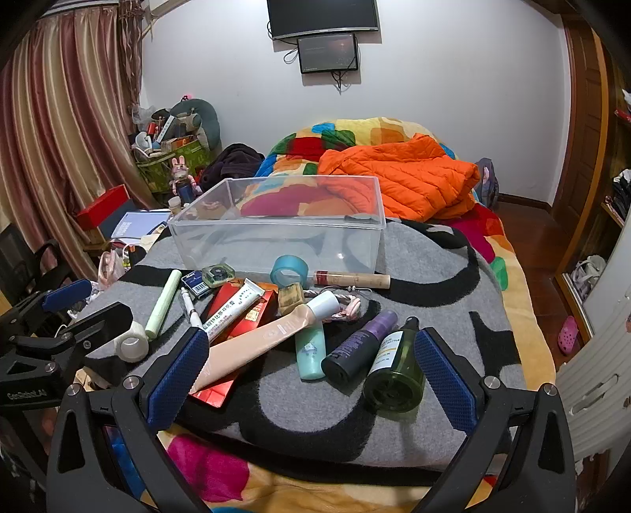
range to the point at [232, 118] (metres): 1.66
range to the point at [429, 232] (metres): 0.32
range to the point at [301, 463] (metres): 0.13
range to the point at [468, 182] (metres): 0.50
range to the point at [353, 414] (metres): 0.15
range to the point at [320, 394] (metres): 0.17
